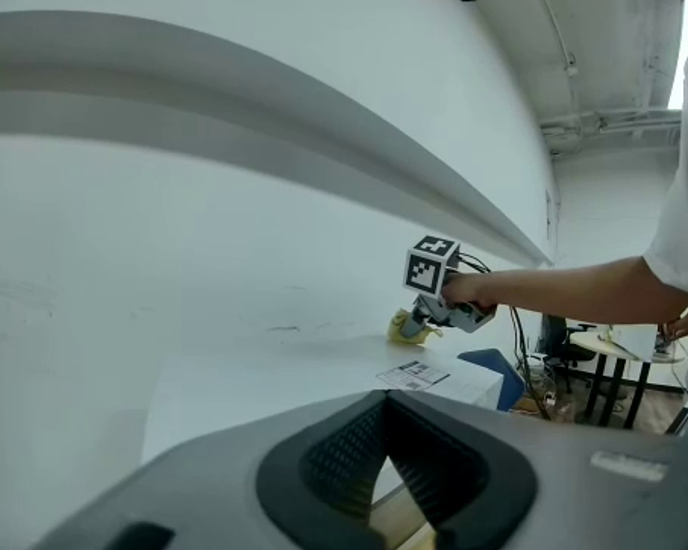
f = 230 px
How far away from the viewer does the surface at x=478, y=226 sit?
105.9 cm
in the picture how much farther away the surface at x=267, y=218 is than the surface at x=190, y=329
8.6 cm
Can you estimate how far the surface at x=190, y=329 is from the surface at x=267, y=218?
28.2 cm
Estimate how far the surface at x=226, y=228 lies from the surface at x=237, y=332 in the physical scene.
21.9 cm
